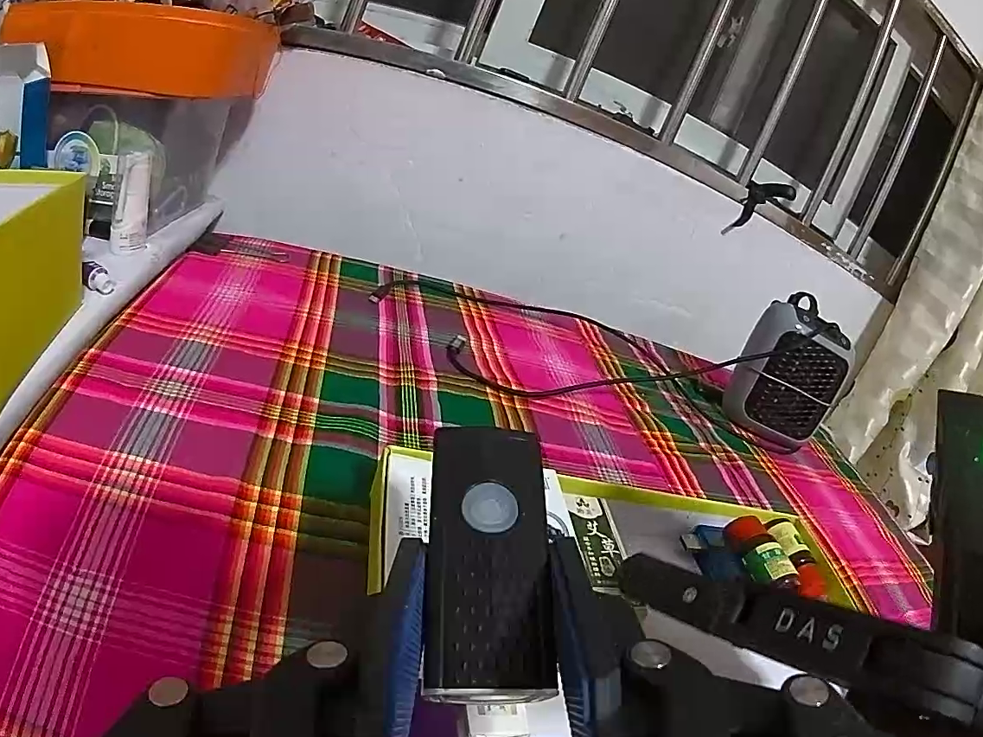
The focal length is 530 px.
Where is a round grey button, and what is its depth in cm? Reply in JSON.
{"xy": [486, 507], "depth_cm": 12.0}
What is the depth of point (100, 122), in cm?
32.8
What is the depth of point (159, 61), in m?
0.295
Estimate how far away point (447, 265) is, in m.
0.652
